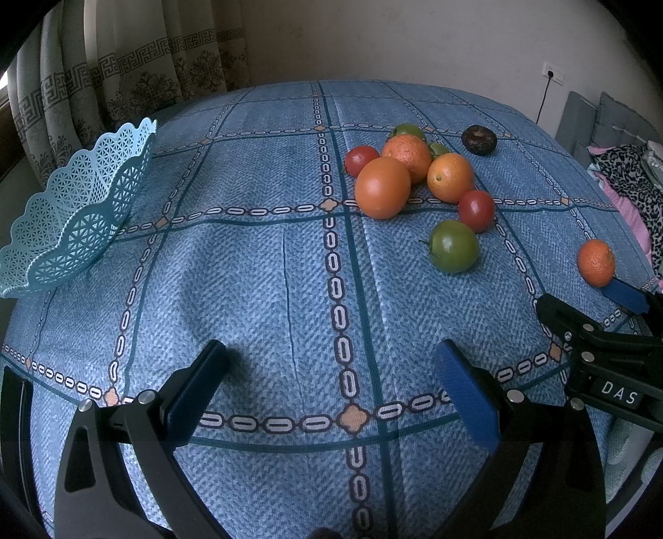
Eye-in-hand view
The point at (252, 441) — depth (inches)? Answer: It's 3.4 in away.
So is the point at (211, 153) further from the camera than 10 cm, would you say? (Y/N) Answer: Y
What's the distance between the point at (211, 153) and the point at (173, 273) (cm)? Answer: They're about 14.6 cm apart.
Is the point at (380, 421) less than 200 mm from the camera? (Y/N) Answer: Y
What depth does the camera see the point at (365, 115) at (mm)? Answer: 262 mm from the camera.
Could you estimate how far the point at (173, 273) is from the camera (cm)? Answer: Maybe 13.3 cm.
